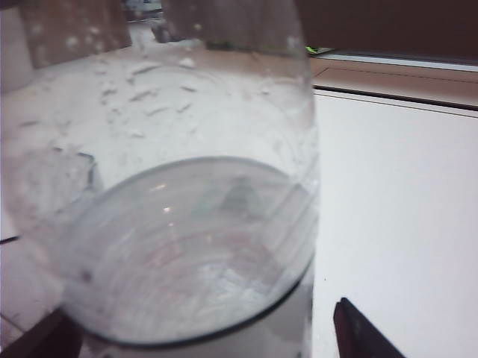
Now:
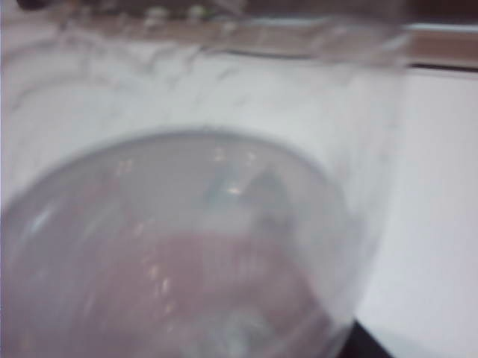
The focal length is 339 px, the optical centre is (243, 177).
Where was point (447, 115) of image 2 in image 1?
out of view
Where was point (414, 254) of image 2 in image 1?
out of view
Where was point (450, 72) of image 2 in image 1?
out of view
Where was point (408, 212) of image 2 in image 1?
out of view
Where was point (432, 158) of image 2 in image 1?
out of view
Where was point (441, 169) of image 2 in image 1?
out of view
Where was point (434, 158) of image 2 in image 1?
out of view
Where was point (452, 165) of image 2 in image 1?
out of view
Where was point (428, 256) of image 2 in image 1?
out of view
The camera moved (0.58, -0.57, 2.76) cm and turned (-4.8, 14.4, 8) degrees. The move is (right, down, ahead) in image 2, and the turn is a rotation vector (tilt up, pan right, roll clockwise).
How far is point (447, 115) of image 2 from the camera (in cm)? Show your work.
Same point in image 1: out of view, so can't triangulate
Depth by eye ≈ 30.9 cm
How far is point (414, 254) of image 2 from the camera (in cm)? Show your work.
Same point in image 1: out of view, so can't triangulate
Depth by eye ≈ 19.7 cm
